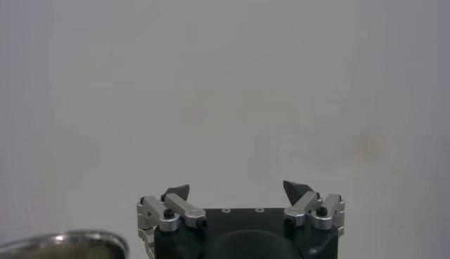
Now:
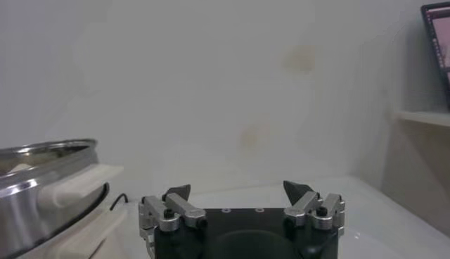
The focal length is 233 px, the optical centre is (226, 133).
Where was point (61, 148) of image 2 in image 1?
[96, 239]
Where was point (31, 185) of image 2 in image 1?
out of view
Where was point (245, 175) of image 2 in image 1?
out of view
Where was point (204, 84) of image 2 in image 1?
[250, 164]
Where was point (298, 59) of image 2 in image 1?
[360, 143]
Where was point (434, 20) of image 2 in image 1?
out of view
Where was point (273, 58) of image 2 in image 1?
[330, 140]
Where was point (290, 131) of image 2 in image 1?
[350, 225]
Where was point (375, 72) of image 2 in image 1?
out of view
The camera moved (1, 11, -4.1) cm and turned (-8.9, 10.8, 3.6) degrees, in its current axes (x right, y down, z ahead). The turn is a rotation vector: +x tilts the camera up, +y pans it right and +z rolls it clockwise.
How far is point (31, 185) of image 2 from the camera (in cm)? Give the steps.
Same point in image 1: out of view, so can't triangulate
Estimated depth ≈ 22.1 cm
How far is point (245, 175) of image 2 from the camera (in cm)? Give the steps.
Same point in image 1: out of view, so can't triangulate
Estimated depth ≈ 62.9 cm
